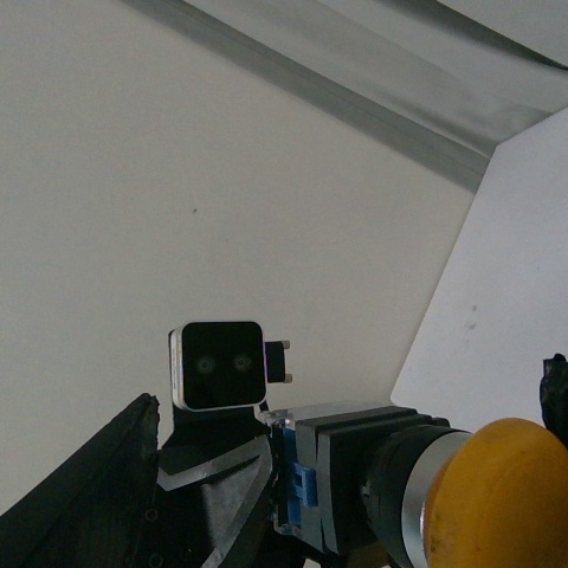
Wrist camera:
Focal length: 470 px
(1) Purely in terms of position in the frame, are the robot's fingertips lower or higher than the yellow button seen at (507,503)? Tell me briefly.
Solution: In the frame, the robot's fingertips appear higher than the yellow button seen at (507,503).
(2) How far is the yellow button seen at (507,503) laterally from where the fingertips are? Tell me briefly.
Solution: I'd say 26 mm to the right.
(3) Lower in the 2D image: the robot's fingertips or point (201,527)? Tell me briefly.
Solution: In the 2D image, point (201,527) appears lower than the robot's fingertips.
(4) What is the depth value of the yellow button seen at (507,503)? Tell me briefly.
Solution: The camera is 74 mm from the yellow button seen at (507,503).
